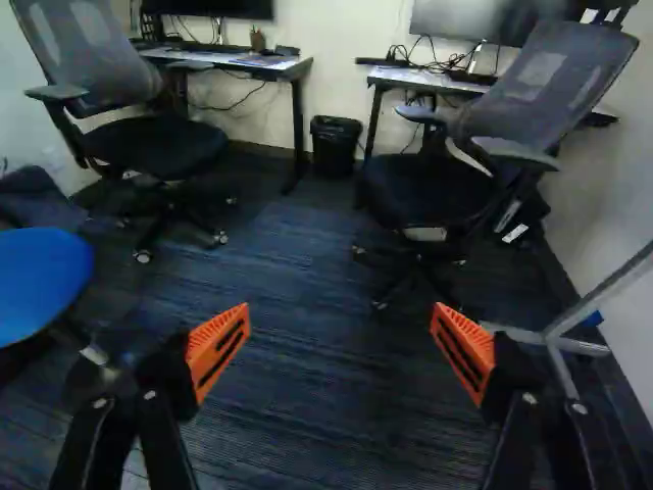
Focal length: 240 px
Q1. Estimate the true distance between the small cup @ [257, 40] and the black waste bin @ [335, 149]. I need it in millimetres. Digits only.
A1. 841

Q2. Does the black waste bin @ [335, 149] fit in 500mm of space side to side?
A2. yes

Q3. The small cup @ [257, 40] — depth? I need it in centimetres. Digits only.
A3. 157.6

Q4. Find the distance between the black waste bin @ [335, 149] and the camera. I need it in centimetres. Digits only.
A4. 181.5

